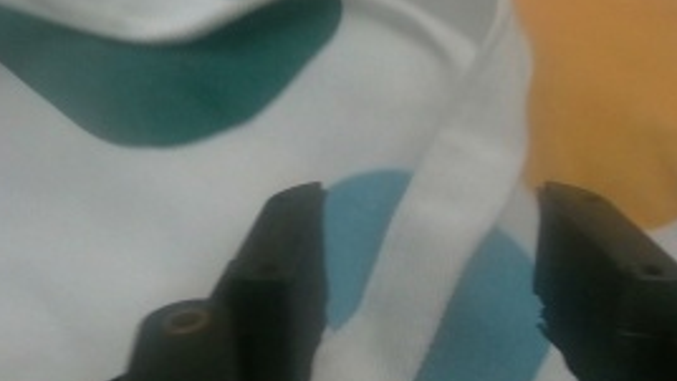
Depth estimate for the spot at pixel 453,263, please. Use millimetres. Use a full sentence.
The camera is separated from the spot at pixel 453,263 by 120 mm.
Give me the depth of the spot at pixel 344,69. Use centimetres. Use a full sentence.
From the lens, the spot at pixel 344,69 is about 17 cm away.
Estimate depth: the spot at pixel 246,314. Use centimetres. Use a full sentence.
The spot at pixel 246,314 has a depth from the camera of 7 cm.
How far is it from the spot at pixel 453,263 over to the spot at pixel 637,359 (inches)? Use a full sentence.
The 3D distance between the spot at pixel 453,263 and the spot at pixel 637,359 comes to 2 in.
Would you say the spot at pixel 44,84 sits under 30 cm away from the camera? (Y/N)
Y
